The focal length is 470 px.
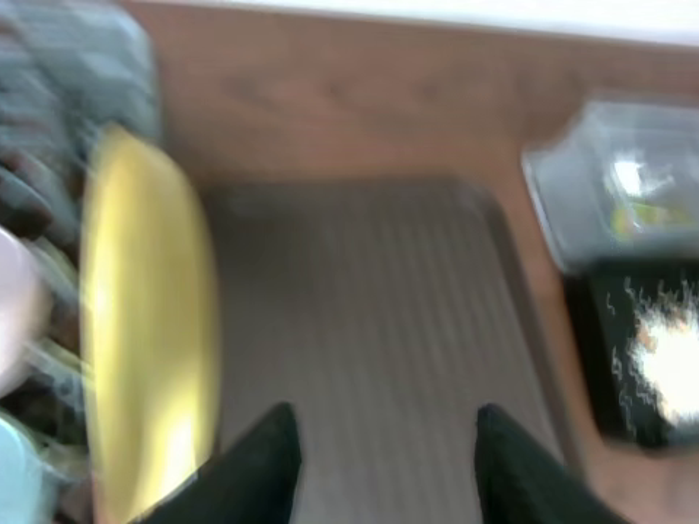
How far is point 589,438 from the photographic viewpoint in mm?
418

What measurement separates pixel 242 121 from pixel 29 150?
15.9cm

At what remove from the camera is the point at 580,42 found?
0.62 metres

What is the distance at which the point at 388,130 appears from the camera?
18.51 inches

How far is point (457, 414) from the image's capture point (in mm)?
389

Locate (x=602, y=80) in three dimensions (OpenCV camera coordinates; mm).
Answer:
(339, -243, 609)

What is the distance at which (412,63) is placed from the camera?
51.3 centimetres

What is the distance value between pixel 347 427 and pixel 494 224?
9.56 inches

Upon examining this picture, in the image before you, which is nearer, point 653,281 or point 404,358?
point 404,358

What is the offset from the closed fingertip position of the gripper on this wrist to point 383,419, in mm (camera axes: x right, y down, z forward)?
(22, 90, 273)

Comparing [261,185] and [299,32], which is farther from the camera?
[299,32]

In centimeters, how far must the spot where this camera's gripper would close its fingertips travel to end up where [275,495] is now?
2.3

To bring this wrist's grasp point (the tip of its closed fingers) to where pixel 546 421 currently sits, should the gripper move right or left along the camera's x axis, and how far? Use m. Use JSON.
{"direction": "right", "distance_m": 0.171}

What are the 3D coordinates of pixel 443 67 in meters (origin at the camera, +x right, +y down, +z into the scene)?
(0.106, -0.218, 0.524)

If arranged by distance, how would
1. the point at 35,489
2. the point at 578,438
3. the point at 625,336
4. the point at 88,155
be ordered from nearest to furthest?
the point at 35,489
the point at 88,155
the point at 578,438
the point at 625,336

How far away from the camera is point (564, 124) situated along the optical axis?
55.5 cm

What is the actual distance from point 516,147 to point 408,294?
231 millimetres

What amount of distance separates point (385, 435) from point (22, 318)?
250mm

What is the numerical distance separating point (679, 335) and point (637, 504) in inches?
7.40

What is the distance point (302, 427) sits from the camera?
35.0 cm

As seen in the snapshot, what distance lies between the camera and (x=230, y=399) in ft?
1.12

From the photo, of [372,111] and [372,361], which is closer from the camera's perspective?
[372,361]

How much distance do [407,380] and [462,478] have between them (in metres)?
0.09

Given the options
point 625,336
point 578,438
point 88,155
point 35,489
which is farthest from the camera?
point 625,336

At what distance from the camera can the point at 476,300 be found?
431 mm

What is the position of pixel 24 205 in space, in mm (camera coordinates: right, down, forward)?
(-226, -39, 342)

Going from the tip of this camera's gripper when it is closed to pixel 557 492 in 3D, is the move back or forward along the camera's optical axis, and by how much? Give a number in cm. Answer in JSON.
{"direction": "back", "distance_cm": 3.6}
